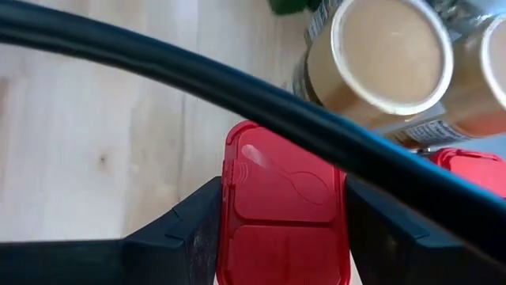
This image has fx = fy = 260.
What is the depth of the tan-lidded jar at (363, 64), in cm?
11.4
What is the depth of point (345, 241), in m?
0.090
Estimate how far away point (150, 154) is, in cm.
23.0
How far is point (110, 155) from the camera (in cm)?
22.4
